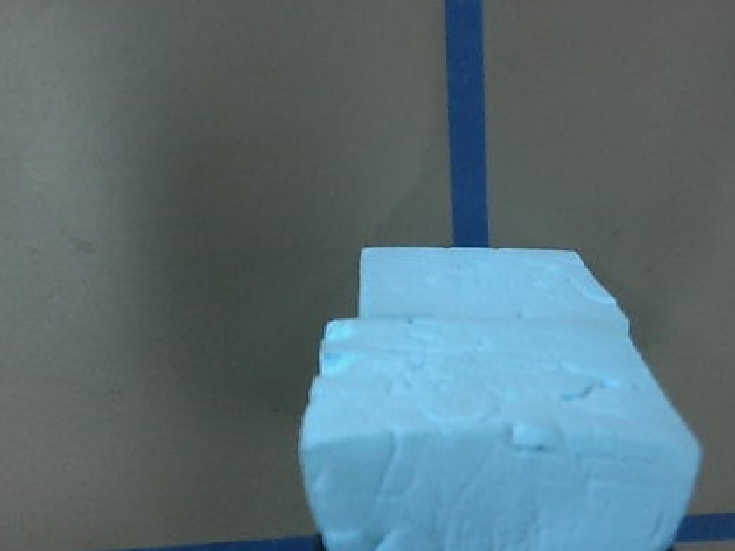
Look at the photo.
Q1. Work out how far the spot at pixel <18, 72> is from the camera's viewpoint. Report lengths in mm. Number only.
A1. 220

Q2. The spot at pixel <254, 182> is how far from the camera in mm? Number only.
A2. 227

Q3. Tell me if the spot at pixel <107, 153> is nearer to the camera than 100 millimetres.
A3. nope

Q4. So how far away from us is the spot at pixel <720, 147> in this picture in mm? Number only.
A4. 219

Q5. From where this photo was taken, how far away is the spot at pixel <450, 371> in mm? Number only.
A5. 143

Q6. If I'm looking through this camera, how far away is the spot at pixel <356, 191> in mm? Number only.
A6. 226

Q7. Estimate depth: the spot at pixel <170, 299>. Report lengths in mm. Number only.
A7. 238

